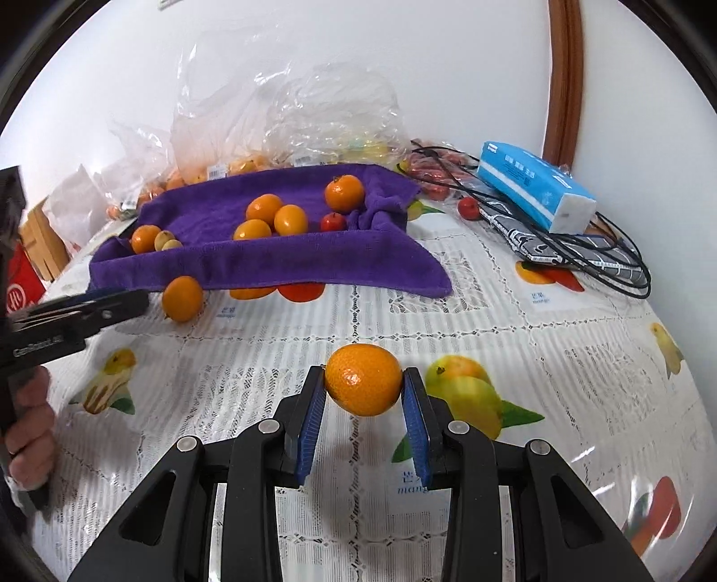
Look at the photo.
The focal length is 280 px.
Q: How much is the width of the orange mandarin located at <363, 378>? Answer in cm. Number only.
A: 3.0
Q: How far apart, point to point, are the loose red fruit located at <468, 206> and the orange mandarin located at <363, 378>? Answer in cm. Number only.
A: 26.4
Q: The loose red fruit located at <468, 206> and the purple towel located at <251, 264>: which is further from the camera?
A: loose red fruit
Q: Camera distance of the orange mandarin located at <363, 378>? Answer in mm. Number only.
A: 100
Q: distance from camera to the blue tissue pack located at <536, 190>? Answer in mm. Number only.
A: 250
